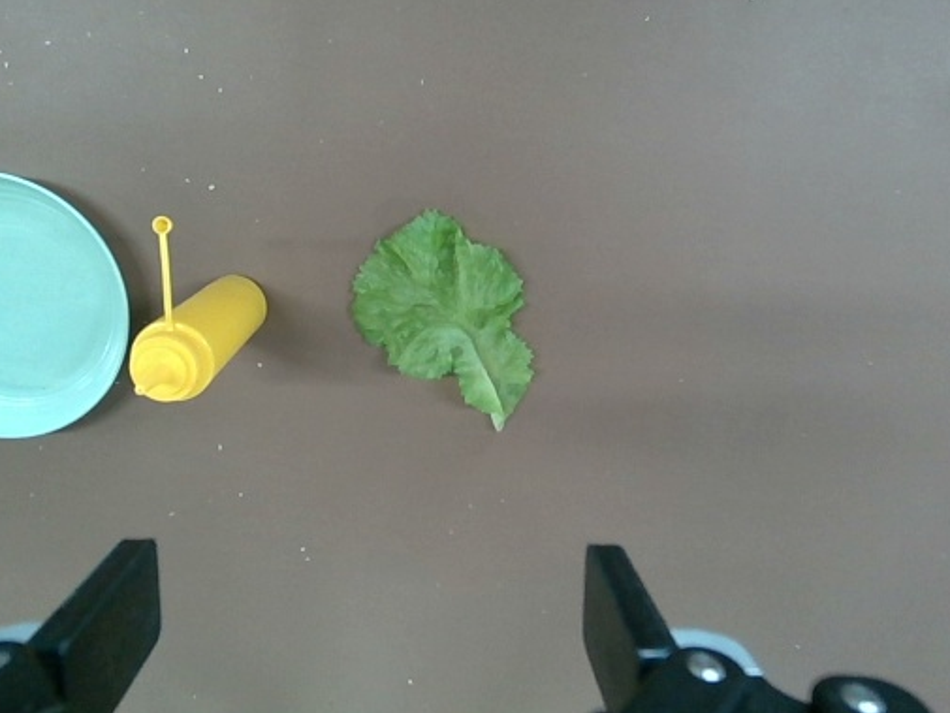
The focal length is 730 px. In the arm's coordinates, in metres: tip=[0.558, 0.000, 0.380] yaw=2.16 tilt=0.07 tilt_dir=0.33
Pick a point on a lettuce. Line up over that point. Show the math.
Lettuce: at (435, 294)
Where the gripper would land: (415, 283)
Error right in the picture: about 0.015 m
Error up in the picture: about -0.009 m
Picture right, in the arm's axes = (cos(yaw), sin(yaw)) = (cos(2.16), sin(2.16)) = (-0.556, 0.831)
Picture up, in the arm's axes = (-sin(yaw), cos(yaw)) = (-0.831, -0.556)
Move = error right * picture right + error up * picture up = 0.015 * (-0.556, 0.831) + (-0.009) * (-0.831, -0.556) = (-0.001, 0.017) m
Goal = tip + move = (0.558, 0.000) + (-0.001, 0.017) = (0.557, 0.017) m
Distance to move = sqrt((-0.001)^2 + 0.017^2) = 0.017 m
Already lined up (within 0.02 m)? 0.017 < 0.02, so yes
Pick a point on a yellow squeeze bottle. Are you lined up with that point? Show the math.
Yellow squeeze bottle: at (181, 350)
Where the gripper would land: (415, 283)
Error right in the picture: about -0.125 m
Error up in the picture: about -0.013 m
Picture right, in the arm's axes = (cos(yaw), sin(yaw)) = (cos(2.16), sin(2.16)) = (-0.556, 0.831)
Picture up, in the arm's axes = (-sin(yaw), cos(yaw)) = (-0.831, -0.556)
Move = error right * picture right + error up * picture up = -0.125 * (-0.556, 0.831) + (-0.013) * (-0.831, -0.556) = (0.080, -0.097) m
Goal = tip + move = (0.558, 0.000) + (0.080, -0.097) = (0.638, -0.097) m
Distance to move = sqrt(0.080^2 + (-0.097)^2) = 0.126 m
Lined up (within 0.02 m)? 0.126 >= 0.02, so no
